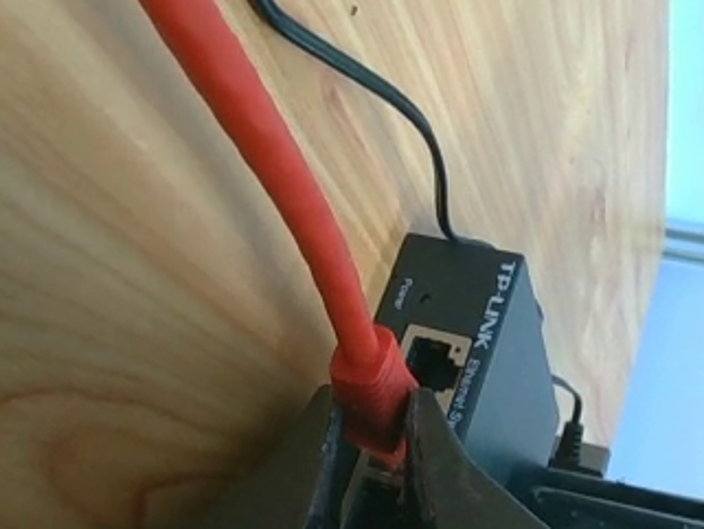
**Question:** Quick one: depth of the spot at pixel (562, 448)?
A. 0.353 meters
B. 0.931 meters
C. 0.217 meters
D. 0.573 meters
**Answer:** A

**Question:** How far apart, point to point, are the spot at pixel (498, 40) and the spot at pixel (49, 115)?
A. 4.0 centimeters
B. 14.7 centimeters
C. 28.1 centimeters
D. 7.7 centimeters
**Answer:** B

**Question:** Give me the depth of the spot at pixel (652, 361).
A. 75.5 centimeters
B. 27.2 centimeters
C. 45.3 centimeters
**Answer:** A

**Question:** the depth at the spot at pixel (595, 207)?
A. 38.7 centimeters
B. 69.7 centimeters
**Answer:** A

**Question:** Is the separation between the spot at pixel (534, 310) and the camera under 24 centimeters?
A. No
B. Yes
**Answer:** B

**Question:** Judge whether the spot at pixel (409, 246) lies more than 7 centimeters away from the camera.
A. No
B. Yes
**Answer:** B

